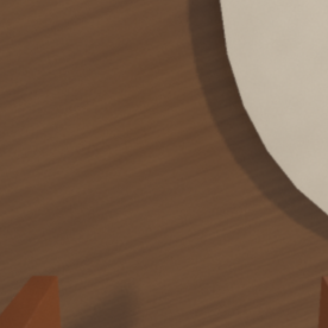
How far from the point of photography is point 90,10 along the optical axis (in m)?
0.172

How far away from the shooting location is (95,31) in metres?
0.174

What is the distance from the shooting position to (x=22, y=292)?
0.353ft

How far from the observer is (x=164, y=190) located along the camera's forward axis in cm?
19.3

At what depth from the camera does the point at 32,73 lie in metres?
0.179

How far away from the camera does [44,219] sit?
198 millimetres
